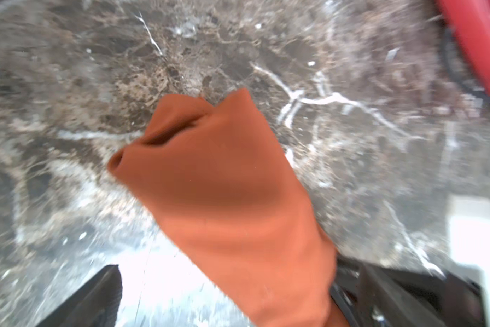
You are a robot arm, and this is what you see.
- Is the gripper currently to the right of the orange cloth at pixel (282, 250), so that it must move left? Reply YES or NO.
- NO
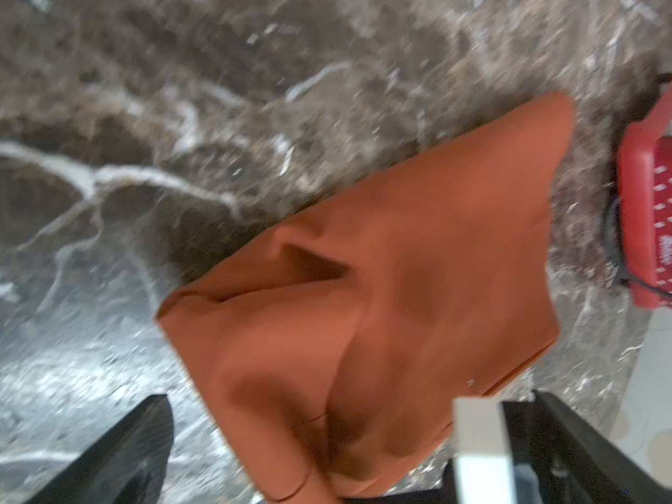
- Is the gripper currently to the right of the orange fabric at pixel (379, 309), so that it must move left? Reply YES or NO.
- NO
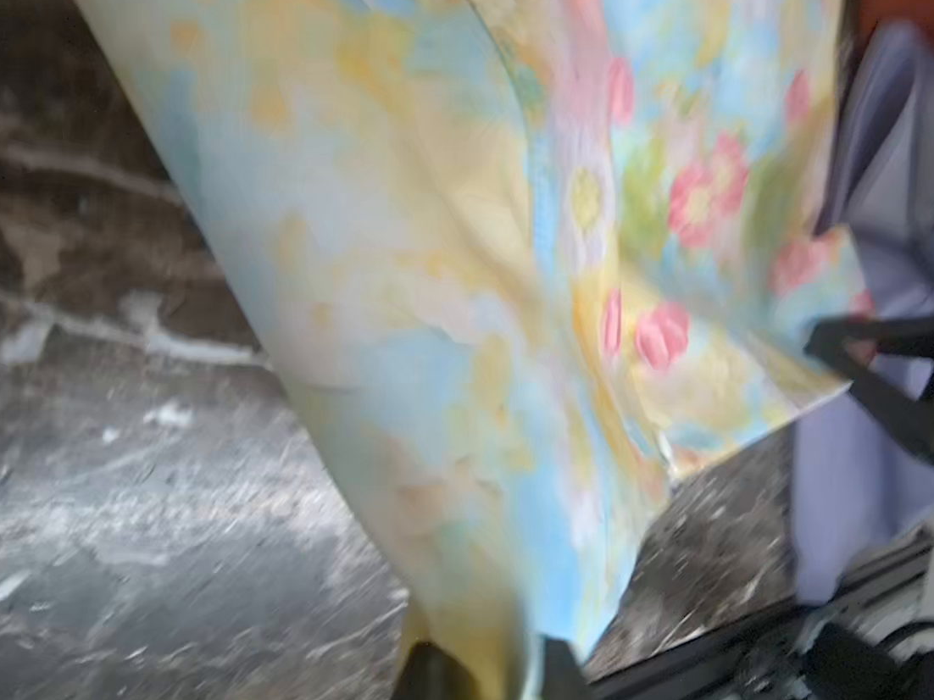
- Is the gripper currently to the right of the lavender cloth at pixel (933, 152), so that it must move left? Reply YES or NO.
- NO
